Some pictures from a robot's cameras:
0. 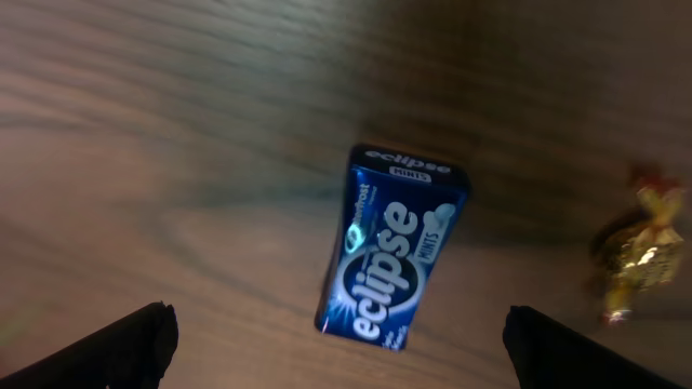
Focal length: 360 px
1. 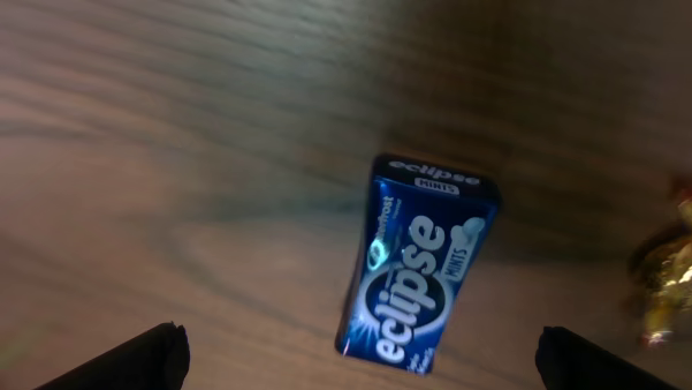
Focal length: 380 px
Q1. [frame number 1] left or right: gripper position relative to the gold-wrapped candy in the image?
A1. left

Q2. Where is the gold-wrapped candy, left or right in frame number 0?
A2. right

